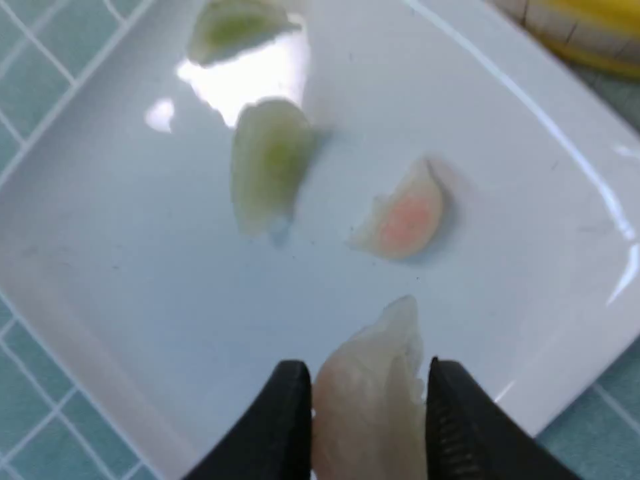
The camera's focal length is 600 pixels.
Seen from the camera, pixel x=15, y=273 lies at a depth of 31 cm.
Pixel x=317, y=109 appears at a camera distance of 28 cm.
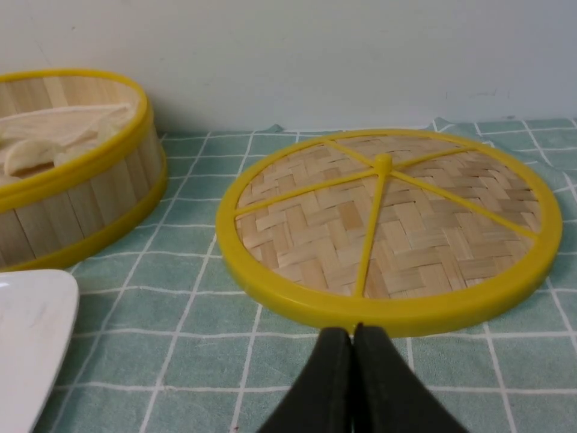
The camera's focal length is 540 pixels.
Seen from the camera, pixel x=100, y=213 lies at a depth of 42 cm.
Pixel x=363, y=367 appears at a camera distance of 10 cm.
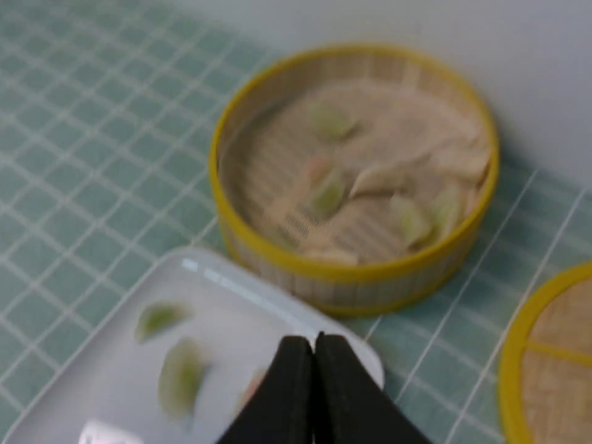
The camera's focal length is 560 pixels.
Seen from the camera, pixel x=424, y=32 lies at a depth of 54 cm.
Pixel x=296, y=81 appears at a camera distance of 59 cm.
